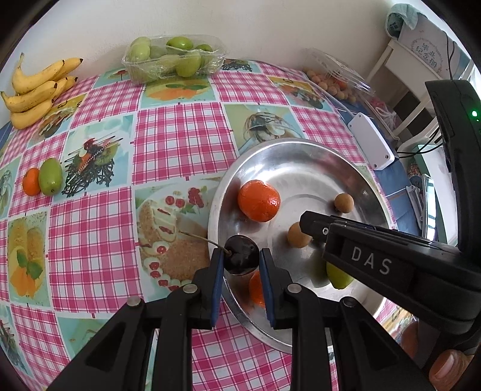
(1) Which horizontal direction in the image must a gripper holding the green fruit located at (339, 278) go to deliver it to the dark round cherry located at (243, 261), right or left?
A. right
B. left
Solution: B
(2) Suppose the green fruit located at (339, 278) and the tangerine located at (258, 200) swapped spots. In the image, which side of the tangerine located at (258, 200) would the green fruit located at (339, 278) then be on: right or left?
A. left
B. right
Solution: A
